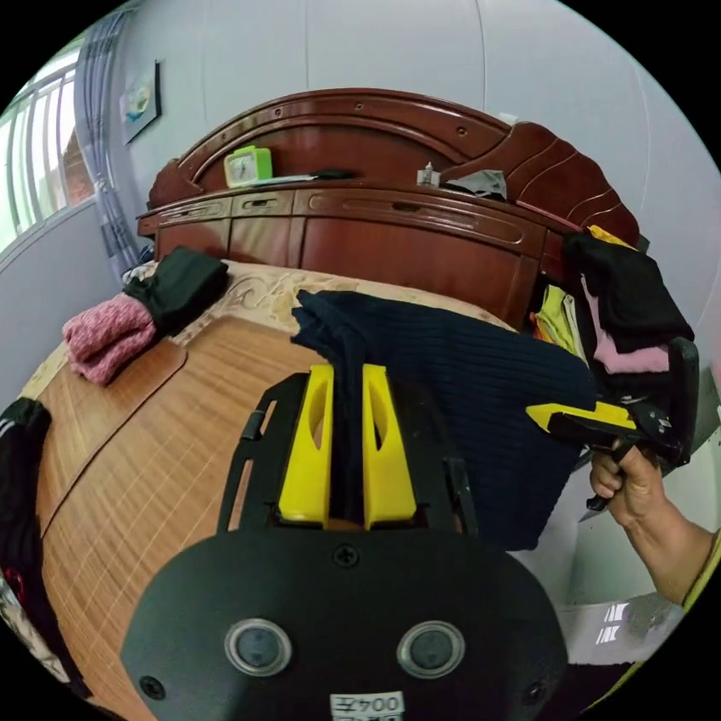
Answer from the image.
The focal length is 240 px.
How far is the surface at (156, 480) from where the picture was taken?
34.8 centimetres, roughly.
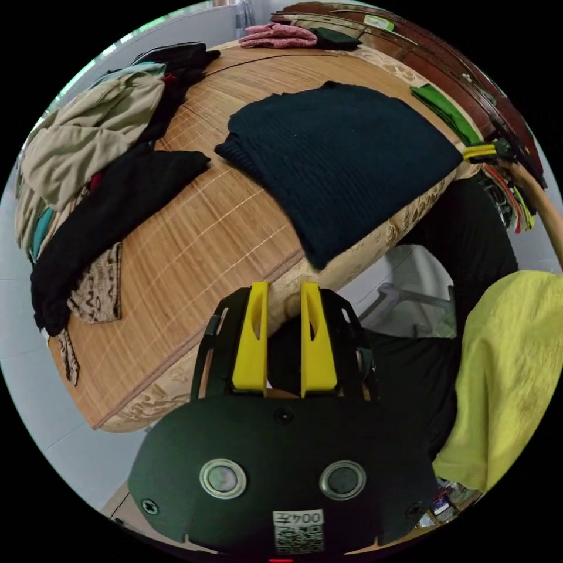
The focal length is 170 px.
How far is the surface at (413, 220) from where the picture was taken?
29.6 centimetres, roughly.
